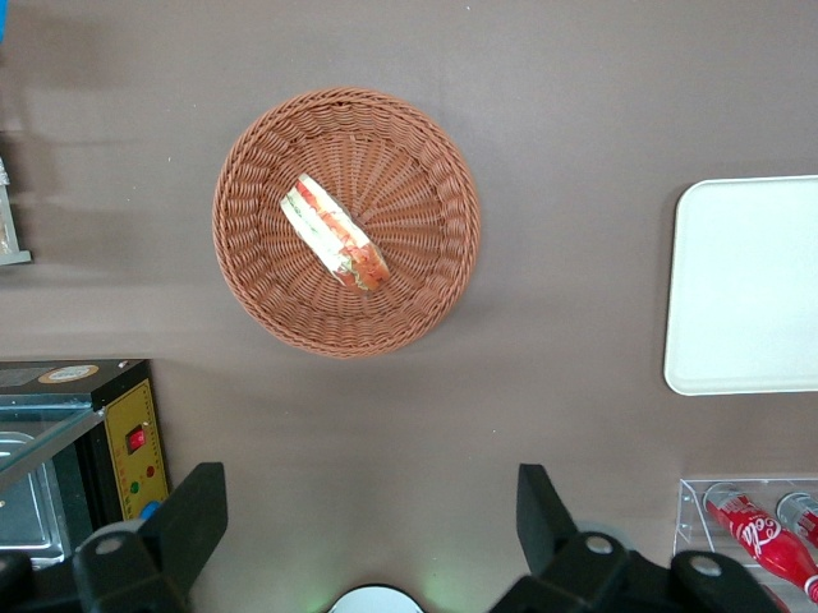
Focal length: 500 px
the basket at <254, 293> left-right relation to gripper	Left
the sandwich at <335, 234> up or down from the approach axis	Up
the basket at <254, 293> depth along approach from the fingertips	41.6 cm
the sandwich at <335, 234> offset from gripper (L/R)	Left: 6.2 cm
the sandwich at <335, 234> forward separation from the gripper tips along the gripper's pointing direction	34.4 cm
